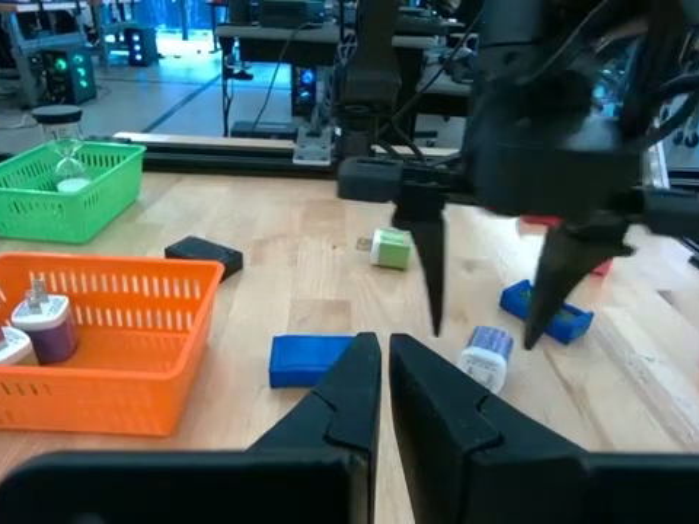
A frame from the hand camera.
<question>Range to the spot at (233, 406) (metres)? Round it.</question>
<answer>I'd estimate 0.28 m.</answer>
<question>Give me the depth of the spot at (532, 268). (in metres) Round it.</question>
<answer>It's 0.45 m away.</answer>
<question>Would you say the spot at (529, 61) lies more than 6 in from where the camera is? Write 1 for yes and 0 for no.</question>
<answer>1</answer>
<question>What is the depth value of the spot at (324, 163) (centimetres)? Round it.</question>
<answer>Somewhere near 62 cm.</answer>
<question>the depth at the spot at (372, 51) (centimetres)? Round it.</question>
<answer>55 cm or so.</answer>
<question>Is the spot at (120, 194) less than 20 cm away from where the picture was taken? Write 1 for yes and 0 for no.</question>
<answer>0</answer>
